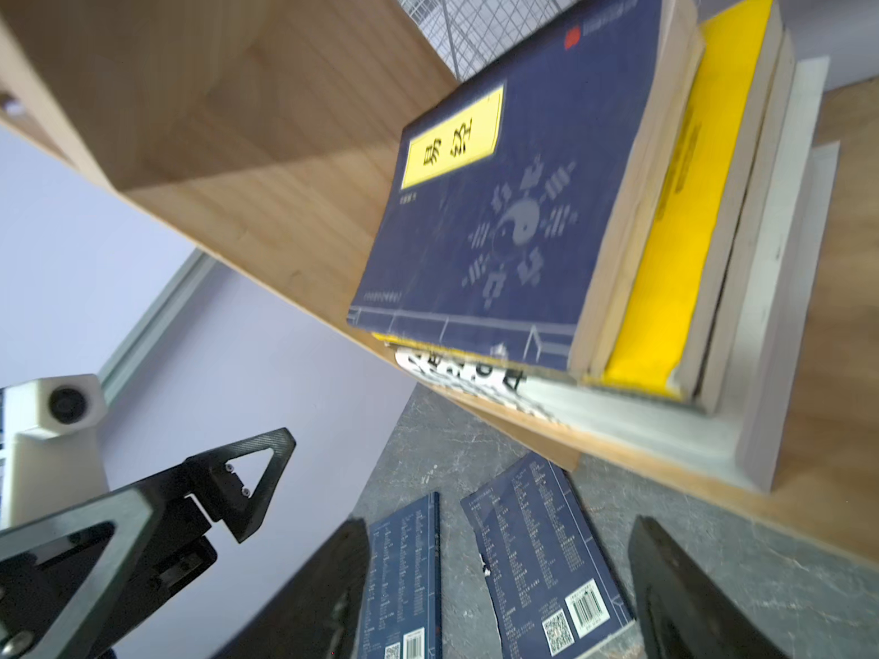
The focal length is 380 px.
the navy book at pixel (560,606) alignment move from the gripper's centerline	right: 63 mm and down: 295 mm
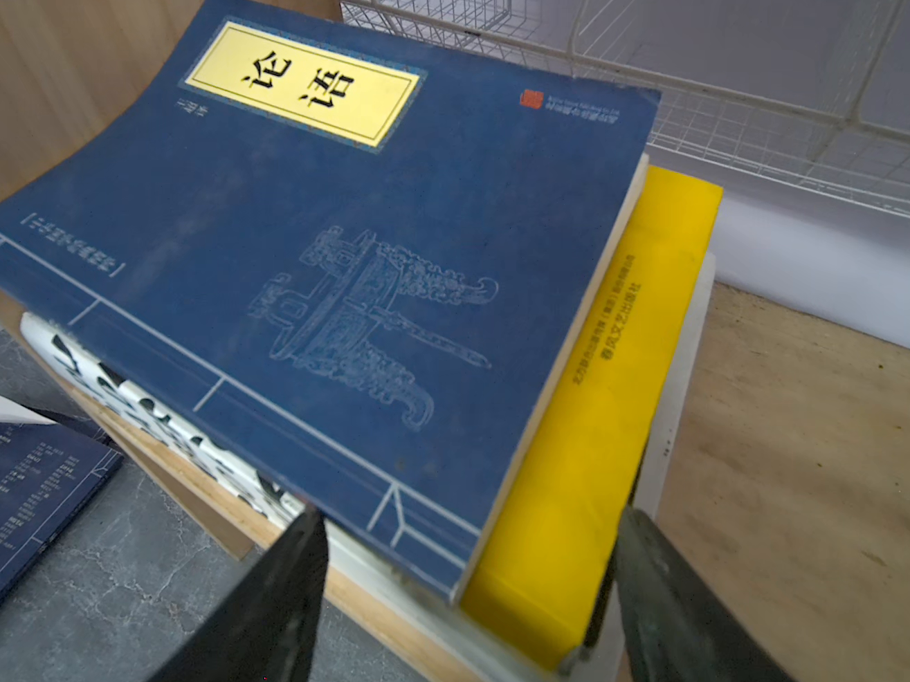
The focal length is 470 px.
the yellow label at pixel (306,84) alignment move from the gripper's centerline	left: 55 mm and up: 69 mm
